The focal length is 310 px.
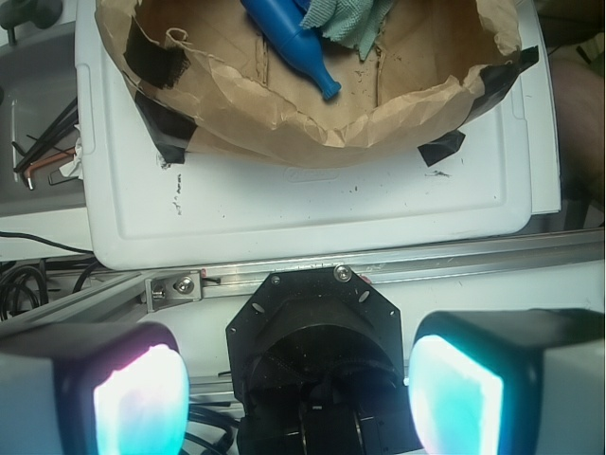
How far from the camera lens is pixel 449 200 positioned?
32.8 cm

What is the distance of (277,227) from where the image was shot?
32.1cm

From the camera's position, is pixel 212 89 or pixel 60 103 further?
pixel 60 103

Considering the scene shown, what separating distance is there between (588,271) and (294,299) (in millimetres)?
345

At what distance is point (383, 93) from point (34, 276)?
0.434 metres

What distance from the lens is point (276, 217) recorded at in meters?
0.321

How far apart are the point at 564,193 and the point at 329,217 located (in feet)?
1.001

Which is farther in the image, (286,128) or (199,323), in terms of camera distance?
(199,323)

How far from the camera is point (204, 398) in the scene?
12.87 inches

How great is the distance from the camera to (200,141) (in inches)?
9.86

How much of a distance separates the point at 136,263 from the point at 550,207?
461 mm

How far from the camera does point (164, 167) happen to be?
319mm

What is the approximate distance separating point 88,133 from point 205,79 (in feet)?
0.730

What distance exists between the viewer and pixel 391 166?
0.326 metres

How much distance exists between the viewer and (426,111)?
18.3 cm

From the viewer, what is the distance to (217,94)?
174mm

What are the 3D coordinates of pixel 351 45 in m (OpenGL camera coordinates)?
(0.064, 0.185, -0.304)

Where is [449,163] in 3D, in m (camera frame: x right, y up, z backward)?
(0.172, 0.073, -0.328)

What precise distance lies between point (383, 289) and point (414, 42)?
0.265 meters

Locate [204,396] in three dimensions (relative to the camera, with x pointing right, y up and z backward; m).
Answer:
(-0.090, -0.176, -0.327)
